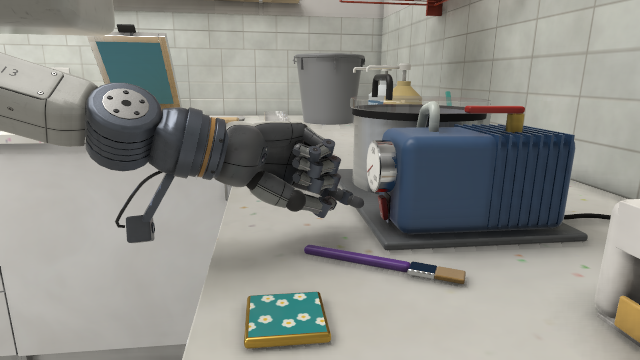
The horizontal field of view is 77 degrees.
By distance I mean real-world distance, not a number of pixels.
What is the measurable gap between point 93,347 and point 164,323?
0.870 ft

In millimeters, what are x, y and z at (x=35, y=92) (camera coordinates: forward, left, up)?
(313, 220, 68)

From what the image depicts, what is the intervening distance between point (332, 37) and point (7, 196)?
140.9 cm

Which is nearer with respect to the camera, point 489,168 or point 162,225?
point 489,168

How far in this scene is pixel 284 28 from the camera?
6.073 feet

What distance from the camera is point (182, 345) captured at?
5.147ft

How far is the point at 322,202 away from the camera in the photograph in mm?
425

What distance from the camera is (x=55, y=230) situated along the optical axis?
4.427ft

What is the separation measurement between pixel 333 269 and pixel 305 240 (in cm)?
7.7

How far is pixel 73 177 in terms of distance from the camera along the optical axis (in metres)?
1.316

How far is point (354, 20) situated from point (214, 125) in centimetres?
168.5

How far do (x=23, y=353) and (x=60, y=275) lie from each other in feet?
1.102

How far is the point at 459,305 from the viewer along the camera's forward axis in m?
0.330

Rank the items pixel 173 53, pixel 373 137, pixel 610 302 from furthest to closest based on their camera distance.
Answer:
pixel 173 53 > pixel 373 137 > pixel 610 302

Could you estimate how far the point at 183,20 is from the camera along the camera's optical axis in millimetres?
1787

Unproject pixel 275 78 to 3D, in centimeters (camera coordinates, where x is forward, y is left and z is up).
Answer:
(190.0, 20.8, 47.5)

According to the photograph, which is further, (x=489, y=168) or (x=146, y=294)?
(x=146, y=294)

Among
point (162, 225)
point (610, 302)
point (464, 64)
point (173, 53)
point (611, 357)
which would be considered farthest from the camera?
point (173, 53)

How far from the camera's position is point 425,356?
269 millimetres

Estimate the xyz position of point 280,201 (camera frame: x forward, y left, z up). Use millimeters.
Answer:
(406, 40, -22)

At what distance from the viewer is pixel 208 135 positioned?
0.361m

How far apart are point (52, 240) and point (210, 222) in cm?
51.9

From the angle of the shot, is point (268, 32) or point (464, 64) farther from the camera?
point (268, 32)
